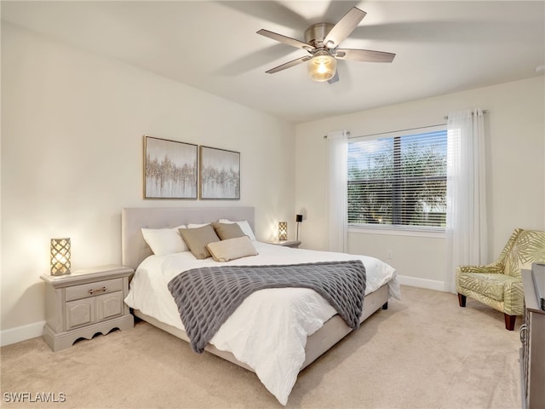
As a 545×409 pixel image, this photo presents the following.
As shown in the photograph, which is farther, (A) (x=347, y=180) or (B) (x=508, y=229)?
(A) (x=347, y=180)

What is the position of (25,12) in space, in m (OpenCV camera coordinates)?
(-1.97, -1.53, 2.38)

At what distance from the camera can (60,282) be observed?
2420 millimetres

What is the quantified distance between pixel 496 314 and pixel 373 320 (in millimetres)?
1402

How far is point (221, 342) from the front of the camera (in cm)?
201

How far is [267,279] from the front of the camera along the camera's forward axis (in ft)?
7.52

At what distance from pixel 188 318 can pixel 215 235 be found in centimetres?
130

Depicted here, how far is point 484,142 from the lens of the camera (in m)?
3.81

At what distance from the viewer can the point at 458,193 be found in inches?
155

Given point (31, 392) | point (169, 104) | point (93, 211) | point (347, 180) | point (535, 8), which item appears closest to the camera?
point (31, 392)

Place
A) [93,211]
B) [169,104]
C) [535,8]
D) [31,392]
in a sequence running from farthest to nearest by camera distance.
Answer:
1. [169,104]
2. [93,211]
3. [535,8]
4. [31,392]

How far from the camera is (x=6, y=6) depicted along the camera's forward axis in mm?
2309

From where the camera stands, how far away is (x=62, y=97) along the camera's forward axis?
2.80m

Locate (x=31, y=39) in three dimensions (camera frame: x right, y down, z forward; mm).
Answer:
(-2110, -1446, 2627)

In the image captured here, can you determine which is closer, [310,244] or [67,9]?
[67,9]

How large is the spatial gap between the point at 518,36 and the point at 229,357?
359 cm

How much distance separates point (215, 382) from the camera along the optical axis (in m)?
2.01

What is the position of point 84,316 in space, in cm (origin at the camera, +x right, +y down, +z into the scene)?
(-162, 97, 259)

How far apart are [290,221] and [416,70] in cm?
316

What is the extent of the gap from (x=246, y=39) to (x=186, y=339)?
2656 mm

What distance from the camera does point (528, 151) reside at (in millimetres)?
3586

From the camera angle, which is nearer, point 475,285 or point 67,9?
point 67,9

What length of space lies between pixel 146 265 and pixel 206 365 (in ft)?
3.96
